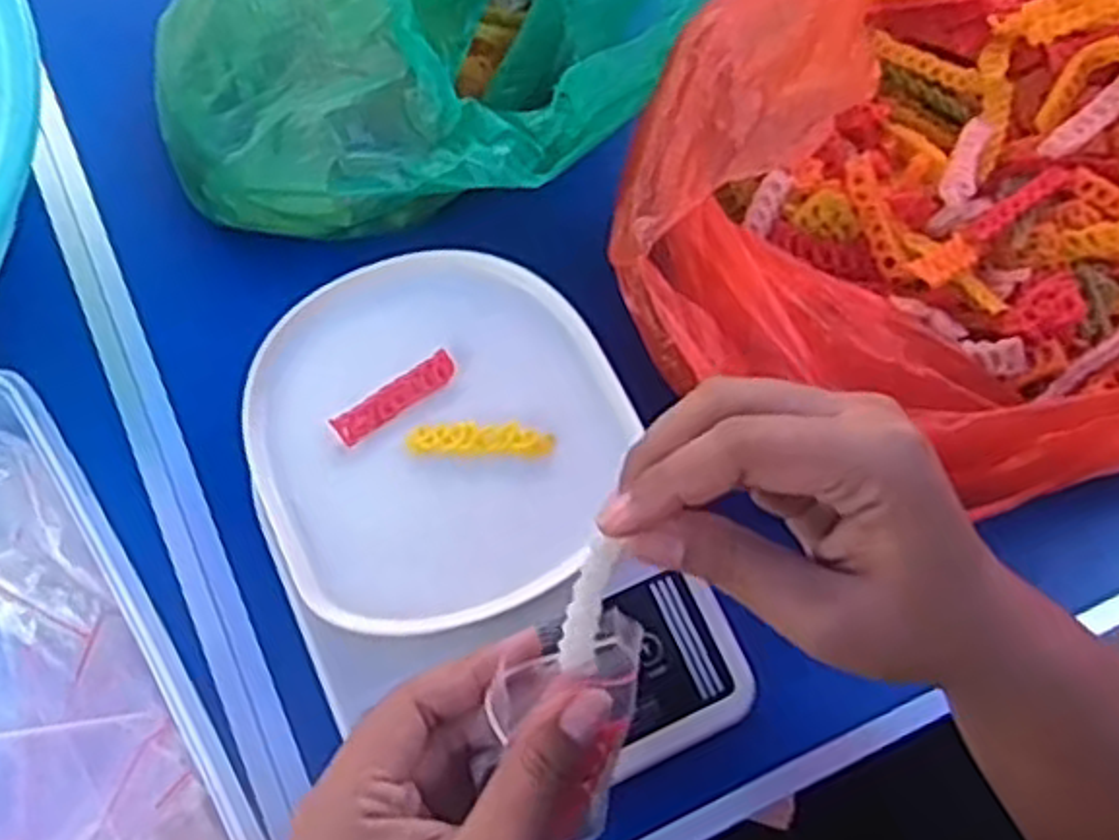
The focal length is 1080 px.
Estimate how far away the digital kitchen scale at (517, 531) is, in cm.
44.0
